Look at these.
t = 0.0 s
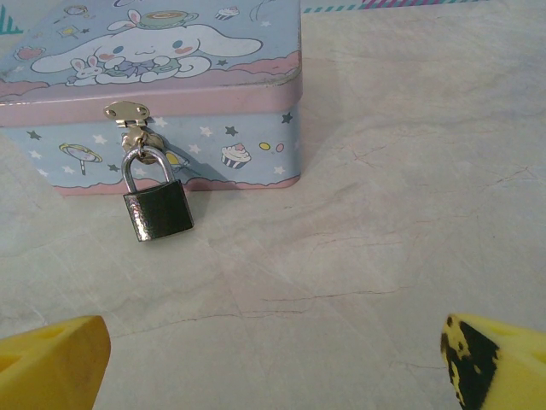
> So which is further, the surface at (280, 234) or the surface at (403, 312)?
the surface at (280, 234)
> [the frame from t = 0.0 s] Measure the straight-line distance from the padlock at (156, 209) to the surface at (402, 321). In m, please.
0.137m
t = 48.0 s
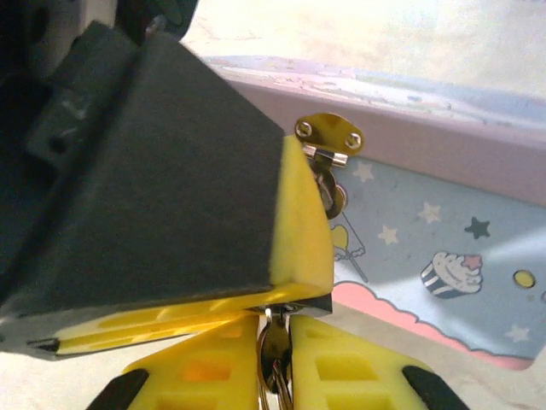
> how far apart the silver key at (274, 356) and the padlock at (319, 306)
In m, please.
0.016m
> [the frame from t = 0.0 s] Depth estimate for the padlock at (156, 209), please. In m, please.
0.184m
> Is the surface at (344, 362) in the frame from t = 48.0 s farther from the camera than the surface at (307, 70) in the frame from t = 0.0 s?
no
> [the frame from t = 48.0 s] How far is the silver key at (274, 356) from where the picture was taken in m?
0.079m
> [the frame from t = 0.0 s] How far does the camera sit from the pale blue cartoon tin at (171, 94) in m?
0.159m
